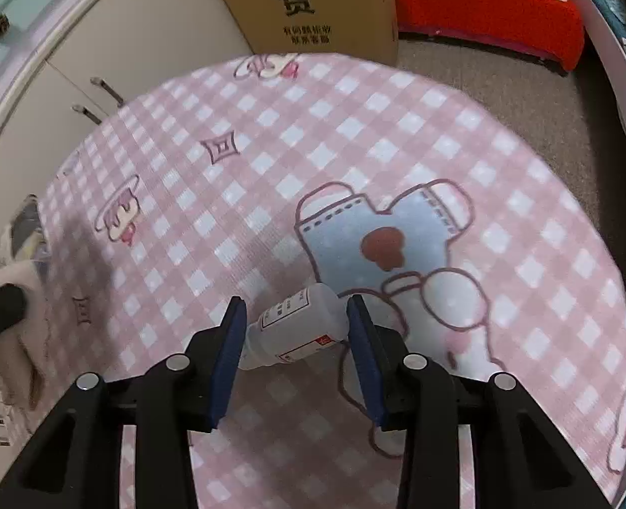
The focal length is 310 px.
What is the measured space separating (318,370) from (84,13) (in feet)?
2.332

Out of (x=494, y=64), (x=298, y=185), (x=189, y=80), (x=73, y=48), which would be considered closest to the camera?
(x=298, y=185)

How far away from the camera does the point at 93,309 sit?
6.95 inches

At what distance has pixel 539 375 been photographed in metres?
0.105

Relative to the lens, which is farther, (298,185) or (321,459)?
(298,185)

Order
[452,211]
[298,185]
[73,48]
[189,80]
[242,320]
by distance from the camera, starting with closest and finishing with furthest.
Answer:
[242,320] < [452,211] < [298,185] < [189,80] < [73,48]

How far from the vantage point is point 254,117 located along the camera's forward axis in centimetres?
17.9

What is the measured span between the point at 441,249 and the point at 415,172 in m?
0.041

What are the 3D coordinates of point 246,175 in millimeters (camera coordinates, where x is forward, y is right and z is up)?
(169, -38, 44)

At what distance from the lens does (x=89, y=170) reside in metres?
0.219

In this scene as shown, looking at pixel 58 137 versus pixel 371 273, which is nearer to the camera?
pixel 371 273

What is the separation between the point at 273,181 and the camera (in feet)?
0.536

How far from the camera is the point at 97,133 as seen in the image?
232 mm

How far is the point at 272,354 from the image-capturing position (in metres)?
0.120

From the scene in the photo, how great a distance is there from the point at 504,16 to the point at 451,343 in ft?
3.956

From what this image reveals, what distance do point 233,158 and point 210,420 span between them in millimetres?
149

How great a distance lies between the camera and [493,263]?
0.124 metres

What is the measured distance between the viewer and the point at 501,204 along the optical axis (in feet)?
0.423

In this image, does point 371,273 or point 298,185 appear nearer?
point 371,273

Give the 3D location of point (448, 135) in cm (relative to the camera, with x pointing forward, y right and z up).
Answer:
(14.4, 7.3, 6.1)

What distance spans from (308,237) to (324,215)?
0.044 feet

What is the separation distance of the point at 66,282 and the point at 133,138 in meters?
0.132

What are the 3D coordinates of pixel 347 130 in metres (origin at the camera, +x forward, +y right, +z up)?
(0.160, 0.019, 0.068)
